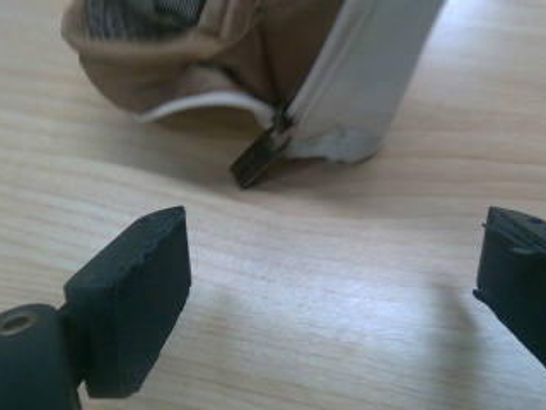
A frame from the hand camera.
Depth reading at the brown pouch at 222,52 in mm?
104 millimeters
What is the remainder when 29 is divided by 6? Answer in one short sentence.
The remainder is 5.
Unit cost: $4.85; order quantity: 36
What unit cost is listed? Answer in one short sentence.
The listed unit cost is $4.85.
Distance from the spot at 495,345 to the brown pouch at 222,52 in mm?
112 millimeters
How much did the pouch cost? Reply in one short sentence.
I can't tell the pouch's price from the photo.
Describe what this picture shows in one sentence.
An open brown and whitish zippered pouch sits on a light wood-grain surface, with two dark gripper fingers visible at the left and right edges.
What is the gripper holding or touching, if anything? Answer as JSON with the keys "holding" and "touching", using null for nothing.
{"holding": null, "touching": null}
